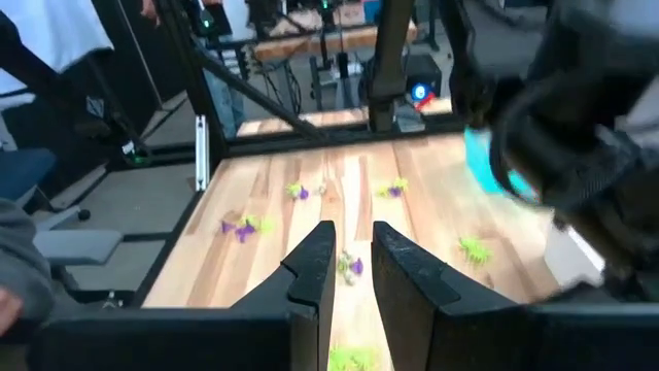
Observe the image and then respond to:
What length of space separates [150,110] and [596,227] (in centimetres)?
387.1

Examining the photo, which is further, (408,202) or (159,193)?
(159,193)

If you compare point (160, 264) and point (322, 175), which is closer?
point (160, 264)

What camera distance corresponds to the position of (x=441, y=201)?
0.527m

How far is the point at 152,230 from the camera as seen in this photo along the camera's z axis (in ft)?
6.495

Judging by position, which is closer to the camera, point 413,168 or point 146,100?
point 413,168

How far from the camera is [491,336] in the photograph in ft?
0.150

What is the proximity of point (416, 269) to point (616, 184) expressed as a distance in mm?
184

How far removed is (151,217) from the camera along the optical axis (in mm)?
2094

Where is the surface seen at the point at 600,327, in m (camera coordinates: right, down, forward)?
(0.029, 0.015, 0.035)

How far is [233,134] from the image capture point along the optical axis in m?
0.790

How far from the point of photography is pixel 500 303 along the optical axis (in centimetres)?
6.1

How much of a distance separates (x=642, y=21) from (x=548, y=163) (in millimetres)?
86

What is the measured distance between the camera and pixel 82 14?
248.8 centimetres

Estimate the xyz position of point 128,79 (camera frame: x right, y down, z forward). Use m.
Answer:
(-1.865, -0.970, 3.109)

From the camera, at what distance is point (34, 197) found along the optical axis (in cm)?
226.3

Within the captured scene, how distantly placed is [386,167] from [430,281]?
0.567 metres

